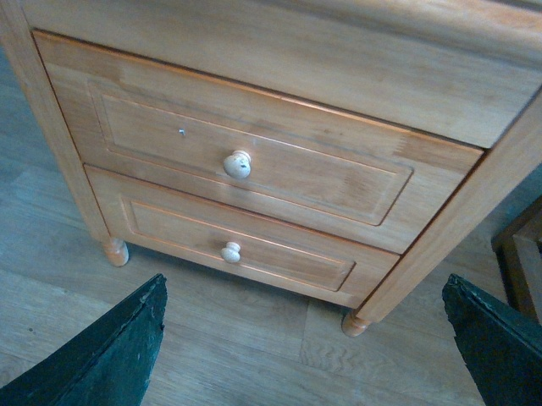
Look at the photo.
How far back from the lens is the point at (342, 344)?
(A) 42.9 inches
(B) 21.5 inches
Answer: (B) 21.5 inches
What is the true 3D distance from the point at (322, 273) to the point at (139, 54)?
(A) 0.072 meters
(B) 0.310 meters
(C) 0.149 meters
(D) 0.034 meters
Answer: (B) 0.310 meters
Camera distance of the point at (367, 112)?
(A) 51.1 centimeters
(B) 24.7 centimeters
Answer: (B) 24.7 centimeters
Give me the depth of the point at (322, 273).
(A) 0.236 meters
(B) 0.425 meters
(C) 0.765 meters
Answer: (B) 0.425 meters
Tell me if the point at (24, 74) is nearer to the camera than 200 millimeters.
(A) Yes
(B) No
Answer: (B) No
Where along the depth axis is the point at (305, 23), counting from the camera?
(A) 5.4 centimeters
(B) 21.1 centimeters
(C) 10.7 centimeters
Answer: (B) 21.1 centimeters
